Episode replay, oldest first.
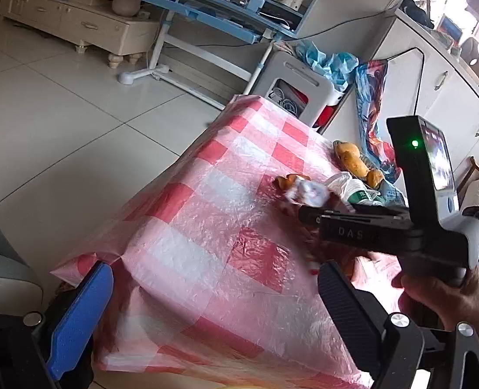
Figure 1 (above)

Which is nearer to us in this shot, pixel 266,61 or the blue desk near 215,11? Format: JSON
{"result": "blue desk near 215,11"}
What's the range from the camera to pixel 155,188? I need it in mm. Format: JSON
{"result_mm": 267}
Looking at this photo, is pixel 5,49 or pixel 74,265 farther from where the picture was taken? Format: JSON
{"result": "pixel 5,49"}
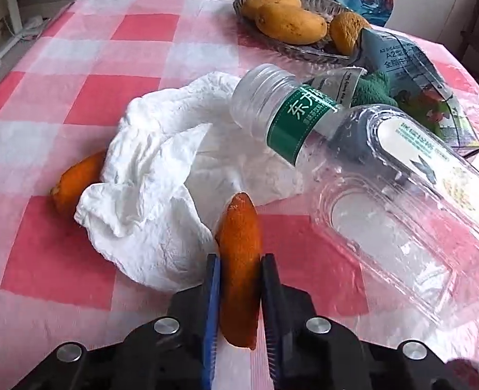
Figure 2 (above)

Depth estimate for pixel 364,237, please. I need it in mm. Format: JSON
{"result_mm": 131}
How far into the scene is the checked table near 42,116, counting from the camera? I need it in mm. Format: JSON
{"result_mm": 174}
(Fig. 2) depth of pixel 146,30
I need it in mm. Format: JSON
{"result_mm": 253}
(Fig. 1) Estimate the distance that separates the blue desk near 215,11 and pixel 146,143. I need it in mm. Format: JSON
{"result_mm": 651}
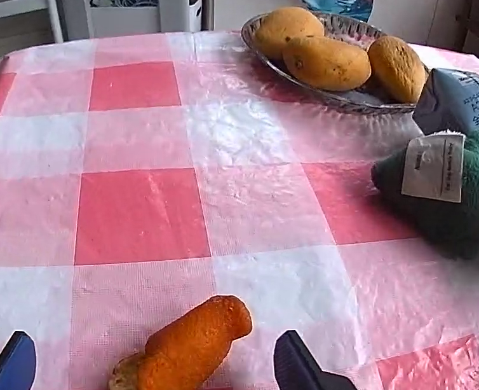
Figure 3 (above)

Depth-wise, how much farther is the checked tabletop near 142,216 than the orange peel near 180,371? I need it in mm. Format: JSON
{"result_mm": 61}
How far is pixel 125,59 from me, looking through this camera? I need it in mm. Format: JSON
{"result_mm": 268}
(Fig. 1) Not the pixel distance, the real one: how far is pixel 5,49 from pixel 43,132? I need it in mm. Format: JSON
{"result_mm": 1007}
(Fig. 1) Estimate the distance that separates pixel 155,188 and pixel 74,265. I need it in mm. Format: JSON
{"result_mm": 117}
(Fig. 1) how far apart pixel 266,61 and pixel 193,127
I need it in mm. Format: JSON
{"result_mm": 510}
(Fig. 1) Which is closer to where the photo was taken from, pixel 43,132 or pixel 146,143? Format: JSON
{"result": "pixel 43,132"}
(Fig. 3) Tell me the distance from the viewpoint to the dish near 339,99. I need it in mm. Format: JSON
{"result_mm": 242}
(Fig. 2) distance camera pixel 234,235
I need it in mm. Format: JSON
{"result_mm": 123}
